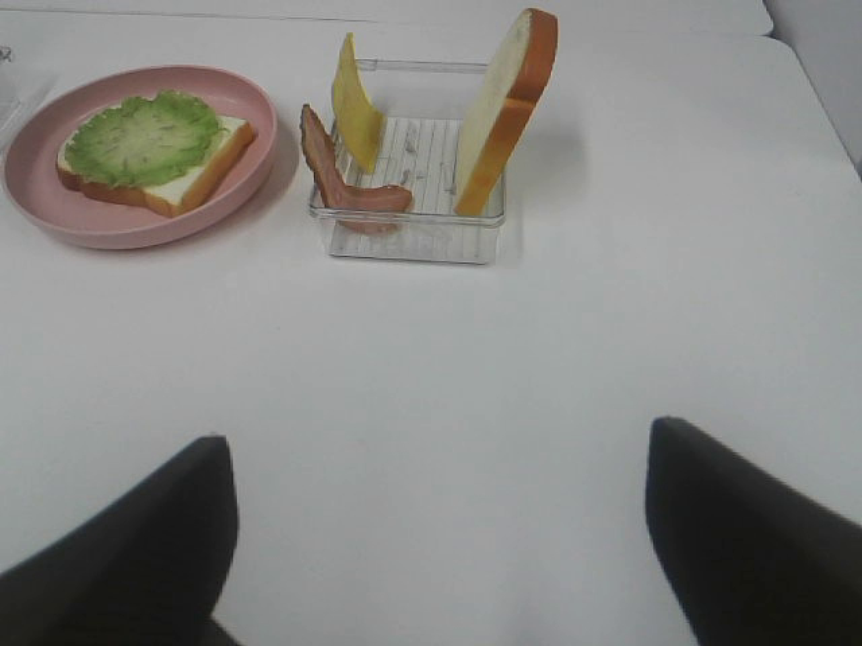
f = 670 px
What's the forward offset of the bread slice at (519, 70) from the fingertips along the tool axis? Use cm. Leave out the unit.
34.3

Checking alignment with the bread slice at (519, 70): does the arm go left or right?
right

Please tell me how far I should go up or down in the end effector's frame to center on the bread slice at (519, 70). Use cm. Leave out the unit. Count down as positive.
-5.4

